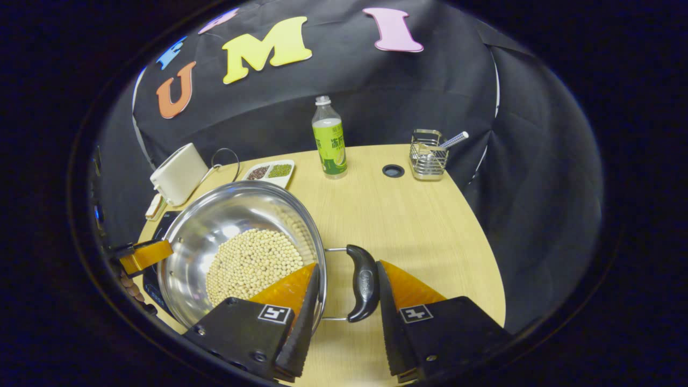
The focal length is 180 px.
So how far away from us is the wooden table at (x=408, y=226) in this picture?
Roughly 291 millimeters.
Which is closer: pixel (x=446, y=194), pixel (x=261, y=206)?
Pixel (x=261, y=206).
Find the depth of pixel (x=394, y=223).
Roughly 300 millimeters.
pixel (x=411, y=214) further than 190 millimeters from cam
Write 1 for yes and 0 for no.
1
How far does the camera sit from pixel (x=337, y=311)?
Roughly 192 millimeters.
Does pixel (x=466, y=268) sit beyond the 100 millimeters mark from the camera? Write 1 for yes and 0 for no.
1
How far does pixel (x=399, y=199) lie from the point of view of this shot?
Roughly 344 millimeters.
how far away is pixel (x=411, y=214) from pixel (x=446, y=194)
Roughly 114 millimeters.
